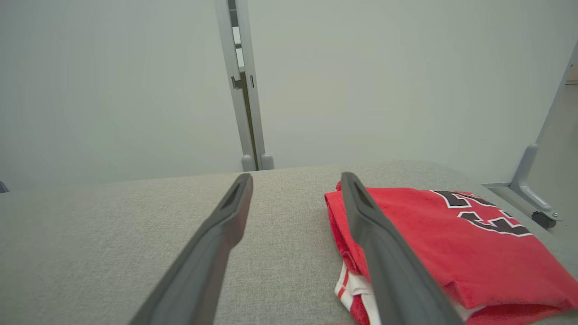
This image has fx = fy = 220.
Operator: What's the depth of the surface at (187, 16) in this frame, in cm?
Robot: 60.8 centimetres
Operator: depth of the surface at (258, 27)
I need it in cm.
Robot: 62.2 centimetres
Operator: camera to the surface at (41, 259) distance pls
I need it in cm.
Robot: 24.9 centimetres
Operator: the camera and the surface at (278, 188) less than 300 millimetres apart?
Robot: no
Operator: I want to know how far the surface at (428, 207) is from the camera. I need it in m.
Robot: 0.255 metres
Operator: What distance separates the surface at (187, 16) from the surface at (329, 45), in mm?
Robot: 410 millimetres
